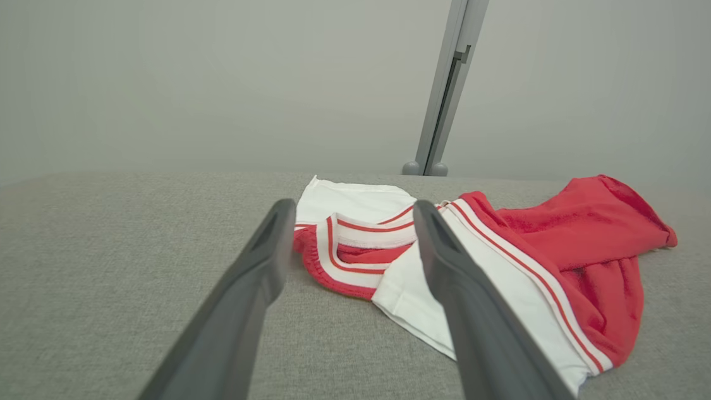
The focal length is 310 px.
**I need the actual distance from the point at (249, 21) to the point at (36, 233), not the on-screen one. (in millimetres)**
460 mm

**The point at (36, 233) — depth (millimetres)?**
274 mm

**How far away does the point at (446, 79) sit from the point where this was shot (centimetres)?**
63.4 cm

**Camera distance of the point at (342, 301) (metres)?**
0.231 m

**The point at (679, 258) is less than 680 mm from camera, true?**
yes

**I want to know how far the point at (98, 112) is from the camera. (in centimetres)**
62.2 cm

